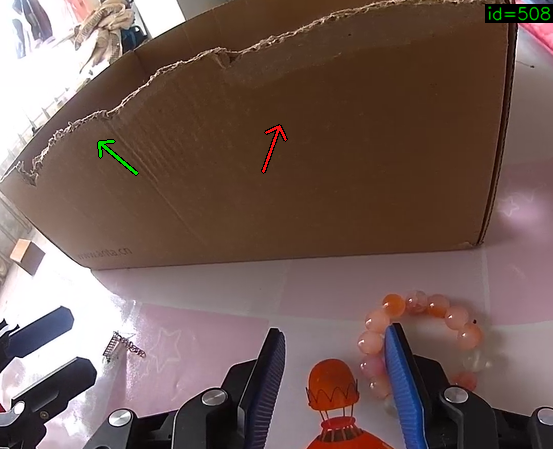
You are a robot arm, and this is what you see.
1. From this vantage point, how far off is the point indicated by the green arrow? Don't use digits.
twelve centimetres
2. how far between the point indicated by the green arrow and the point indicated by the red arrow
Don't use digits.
eight centimetres
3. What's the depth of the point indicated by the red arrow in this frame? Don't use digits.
ten centimetres
